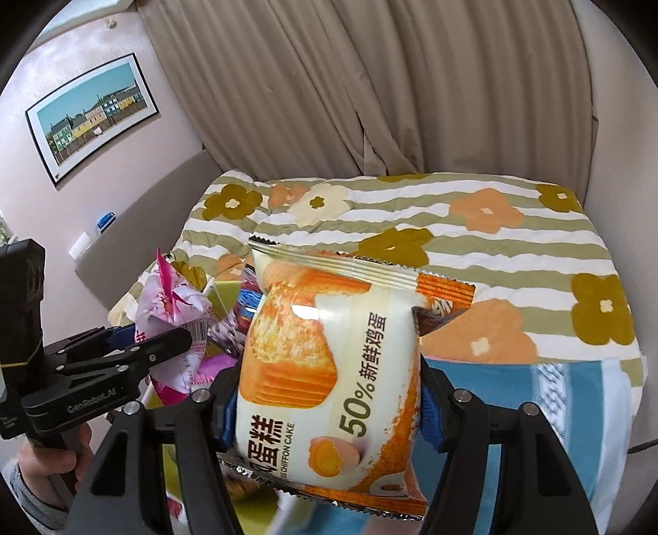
- Is it the surface at column 265, row 75 or the surface at column 261, row 333 that's closer to the camera? Answer in a sentence.
- The nearer one is the surface at column 261, row 333.
- From the camera's point of view, is the surface at column 516, row 119 or the surface at column 177, row 161 farther away? Answer in a sentence.
- The surface at column 177, row 161, it's more distant.
- Which has the lower depth value, the surface at column 149, row 200 or the surface at column 478, row 382? Answer in a sentence.
- The surface at column 478, row 382 is the nearer one.
